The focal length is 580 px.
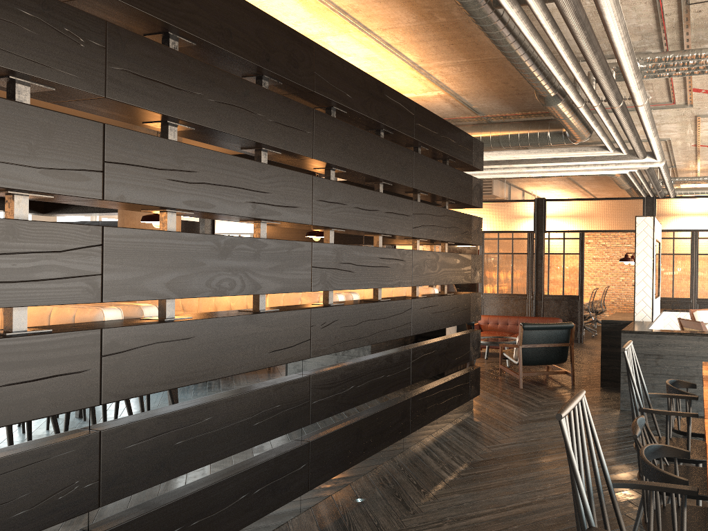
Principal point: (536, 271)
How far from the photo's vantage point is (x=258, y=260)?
2932 millimetres

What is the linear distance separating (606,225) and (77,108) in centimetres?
847

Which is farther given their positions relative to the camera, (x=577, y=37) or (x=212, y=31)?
(x=577, y=37)

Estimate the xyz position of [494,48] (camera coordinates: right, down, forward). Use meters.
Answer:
(-0.32, -1.67, 4.33)

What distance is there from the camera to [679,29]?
3.95m

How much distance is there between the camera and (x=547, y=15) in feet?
9.64

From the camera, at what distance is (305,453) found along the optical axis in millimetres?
3309

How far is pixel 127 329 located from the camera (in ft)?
7.42

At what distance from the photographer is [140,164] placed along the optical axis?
2301 mm

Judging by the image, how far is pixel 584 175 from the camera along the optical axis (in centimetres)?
799

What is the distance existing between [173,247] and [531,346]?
495 centimetres

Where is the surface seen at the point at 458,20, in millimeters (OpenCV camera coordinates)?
(-525, -1677, 3844)

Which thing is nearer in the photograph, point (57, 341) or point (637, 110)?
point (57, 341)

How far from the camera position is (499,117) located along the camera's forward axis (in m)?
6.26

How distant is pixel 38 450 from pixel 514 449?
315 cm

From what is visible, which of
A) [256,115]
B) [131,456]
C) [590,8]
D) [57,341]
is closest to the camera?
[57,341]

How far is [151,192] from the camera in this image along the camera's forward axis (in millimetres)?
2350

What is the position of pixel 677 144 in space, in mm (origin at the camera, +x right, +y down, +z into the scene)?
(1841, -1659, 7503)

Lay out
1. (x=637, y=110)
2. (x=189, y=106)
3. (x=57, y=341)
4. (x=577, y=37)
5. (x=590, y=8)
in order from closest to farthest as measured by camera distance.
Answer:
(x=57, y=341)
(x=189, y=106)
(x=577, y=37)
(x=590, y=8)
(x=637, y=110)

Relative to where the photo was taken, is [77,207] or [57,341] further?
[77,207]

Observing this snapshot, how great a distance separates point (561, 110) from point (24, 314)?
12.2 feet

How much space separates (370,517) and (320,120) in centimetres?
233

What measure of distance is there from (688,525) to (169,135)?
2753 millimetres
